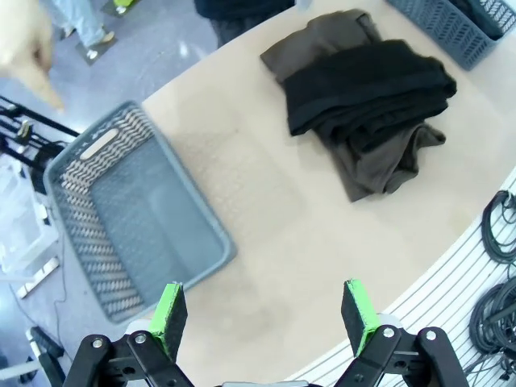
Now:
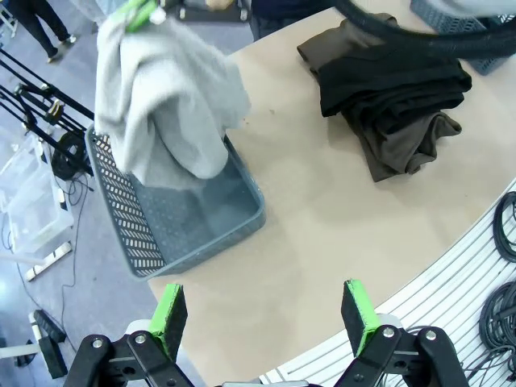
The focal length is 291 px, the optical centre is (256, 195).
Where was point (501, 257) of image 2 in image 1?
[490, 259]
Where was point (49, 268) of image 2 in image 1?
[40, 285]
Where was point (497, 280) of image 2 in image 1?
[487, 283]
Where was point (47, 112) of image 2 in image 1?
[16, 134]
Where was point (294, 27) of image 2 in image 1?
[257, 30]
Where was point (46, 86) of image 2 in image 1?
[14, 106]
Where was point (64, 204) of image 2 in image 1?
[46, 220]
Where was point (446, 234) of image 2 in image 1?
[429, 251]
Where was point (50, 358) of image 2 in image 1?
[51, 373]
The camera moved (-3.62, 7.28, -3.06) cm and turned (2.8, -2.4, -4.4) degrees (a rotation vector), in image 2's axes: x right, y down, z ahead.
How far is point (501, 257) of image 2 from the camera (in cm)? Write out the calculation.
In image 1: (490, 259)
Lens distortion: too large to triangulate
Depth ≈ 54.0 cm
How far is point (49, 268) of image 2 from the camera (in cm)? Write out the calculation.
In image 1: (40, 285)
Lens distortion: too large to triangulate
Depth ≈ 153.8 cm
